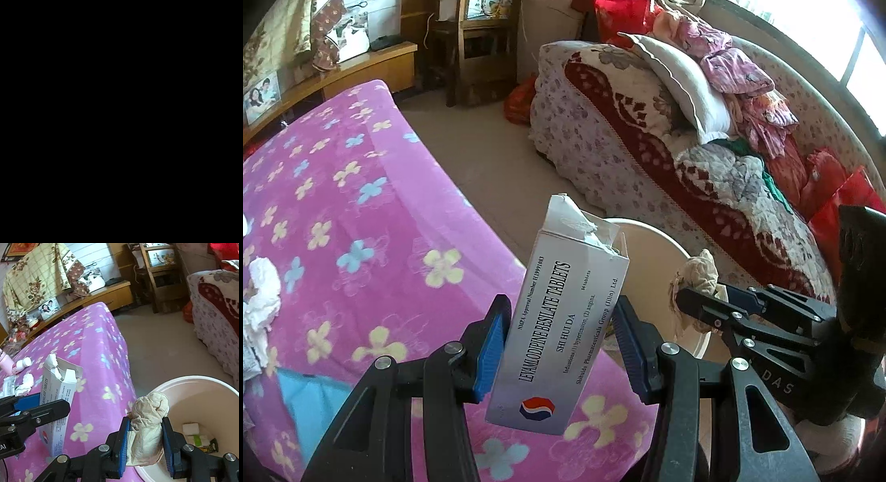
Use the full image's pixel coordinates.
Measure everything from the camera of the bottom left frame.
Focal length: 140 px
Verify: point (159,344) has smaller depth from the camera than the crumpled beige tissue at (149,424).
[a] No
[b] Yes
a

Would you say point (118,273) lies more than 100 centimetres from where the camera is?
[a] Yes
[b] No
a

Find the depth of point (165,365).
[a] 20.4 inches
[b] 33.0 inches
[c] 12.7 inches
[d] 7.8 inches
b

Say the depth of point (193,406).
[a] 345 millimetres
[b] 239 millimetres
a

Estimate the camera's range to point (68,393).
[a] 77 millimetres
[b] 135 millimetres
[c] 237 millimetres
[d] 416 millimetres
b

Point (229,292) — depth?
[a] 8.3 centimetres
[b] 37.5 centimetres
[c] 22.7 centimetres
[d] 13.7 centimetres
b

